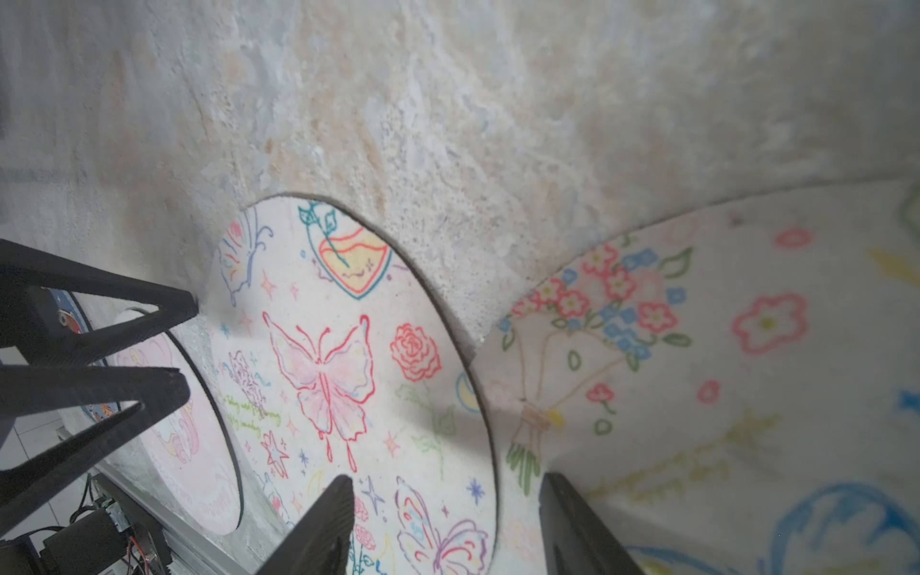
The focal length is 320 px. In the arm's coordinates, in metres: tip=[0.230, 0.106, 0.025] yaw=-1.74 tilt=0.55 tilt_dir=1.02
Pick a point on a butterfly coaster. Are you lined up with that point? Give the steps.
Butterfly coaster: pixel (339, 373)
Where the gripper would land: (473, 451)
Error right in the picture ~ -0.062 m
Error up in the picture ~ 0.012 m
Picture right, in the arm's axes = (cos(yaw), sin(yaw)) = (cos(-1.74), sin(-1.74)) = (-0.168, -0.986)
Picture up, in the arm's axes = (-sin(yaw), cos(yaw)) = (0.986, -0.168)
Move = error right * picture right + error up * picture up = -0.062 * (-0.168, -0.986) + 0.012 * (0.986, -0.168) = (0.022, 0.059) m
New position = tip + move = (0.230, 0.106) + (0.022, 0.059) = (0.252, 0.165) m
Length of the move = sqrt(0.022**2 + 0.059**2) = 0.063 m
Lined up (within 0.02 m)? 0.063 >= 0.02, so no
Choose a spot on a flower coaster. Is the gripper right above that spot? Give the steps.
Flower coaster: pixel (697, 348)
Where the gripper would land: (473, 451)
Error right in the picture ~ 0.053 m
Error up in the picture ~ 0.047 m
Picture right, in the arm's axes = (cos(yaw), sin(yaw)) = (cos(-1.74), sin(-1.74)) = (-0.168, -0.986)
Picture up, in the arm's axes = (-sin(yaw), cos(yaw)) = (0.986, -0.168)
Move = error right * picture right + error up * picture up = 0.053 * (-0.168, -0.986) + 0.047 * (0.986, -0.168) = (0.037, -0.060) m
New position = tip + move = (0.230, 0.106) + (0.037, -0.060) = (0.267, 0.046) m
Length of the move = sqrt(0.037**2 + (-0.060)**2) = 0.070 m
Lined up (within 0.02 m)? 0.070 >= 0.02, so no
